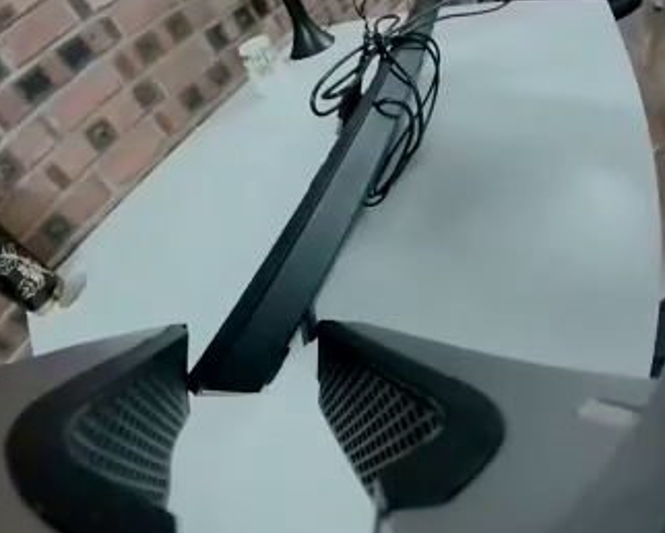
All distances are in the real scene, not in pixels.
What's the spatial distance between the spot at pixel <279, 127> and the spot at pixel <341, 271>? roughly 9.9 inches
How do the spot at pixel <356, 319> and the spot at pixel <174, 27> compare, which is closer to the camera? the spot at pixel <356, 319>
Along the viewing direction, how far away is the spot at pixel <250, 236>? roughly 11.7 inches
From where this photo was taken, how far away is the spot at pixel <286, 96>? roughly 17.1 inches
